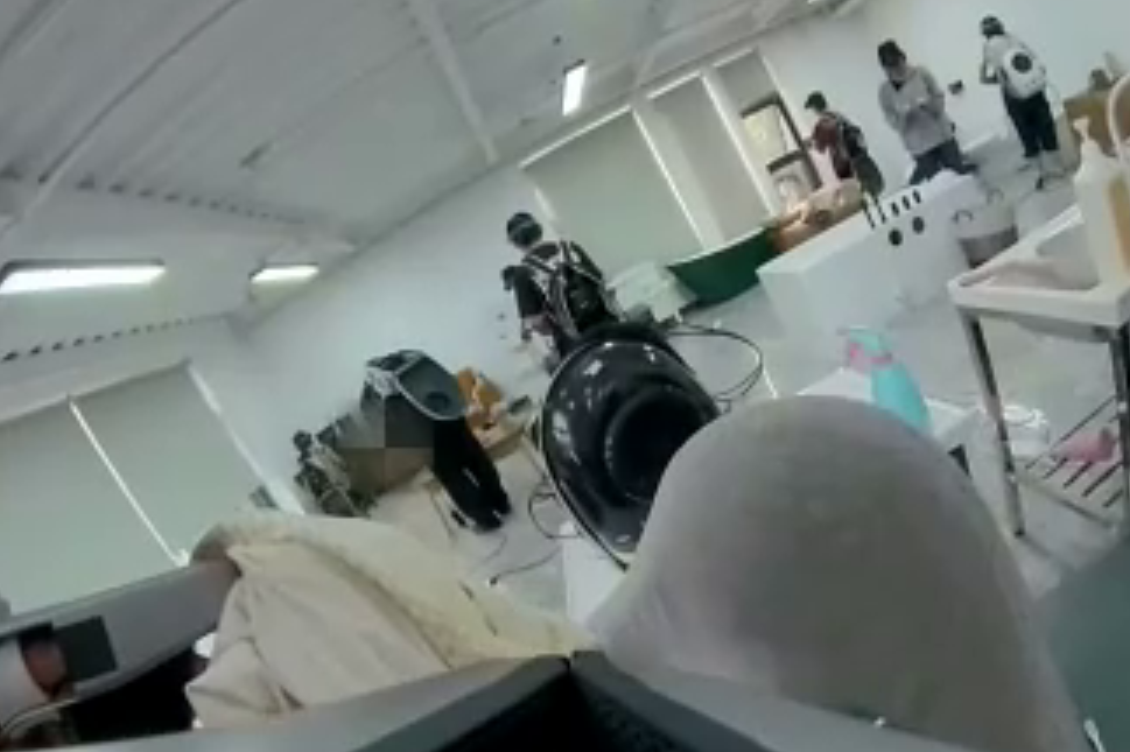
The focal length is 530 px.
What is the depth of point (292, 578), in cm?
16.7
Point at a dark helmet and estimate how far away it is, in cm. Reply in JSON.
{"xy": [627, 400], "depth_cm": 76.7}
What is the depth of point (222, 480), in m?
4.920
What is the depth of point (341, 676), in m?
0.152
